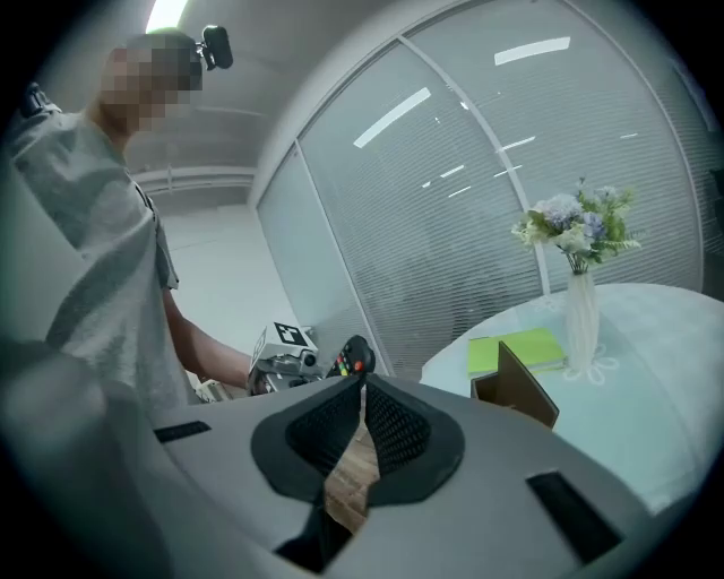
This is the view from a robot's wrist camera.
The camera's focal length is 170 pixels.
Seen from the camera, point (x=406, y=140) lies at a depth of 28 in.
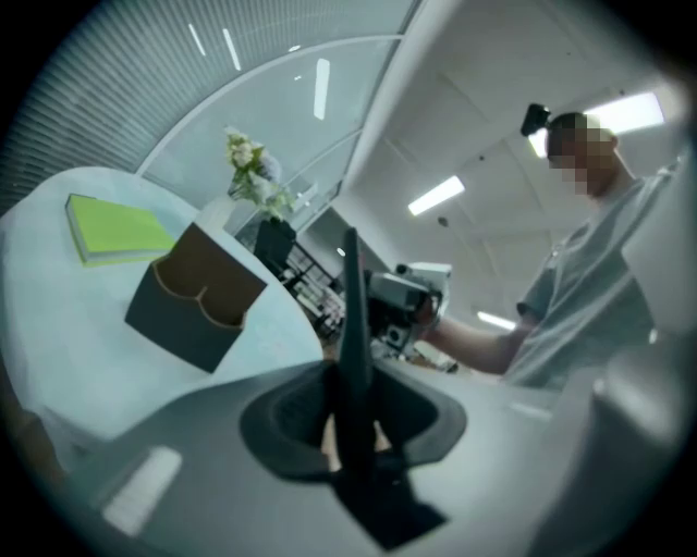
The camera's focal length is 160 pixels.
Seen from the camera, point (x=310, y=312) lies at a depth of 134 in.
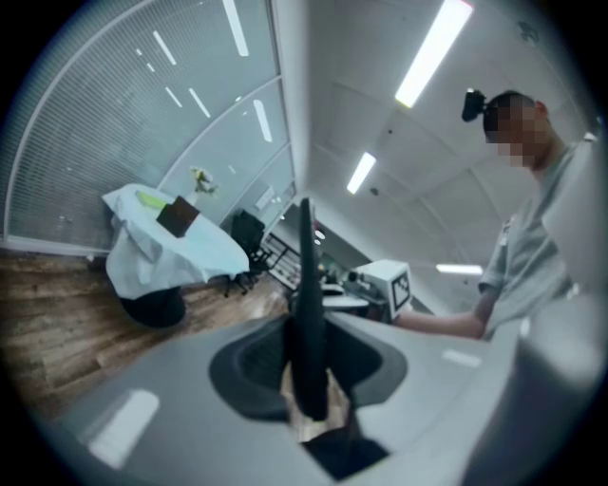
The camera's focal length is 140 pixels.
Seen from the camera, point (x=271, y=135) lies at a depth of 66 in.
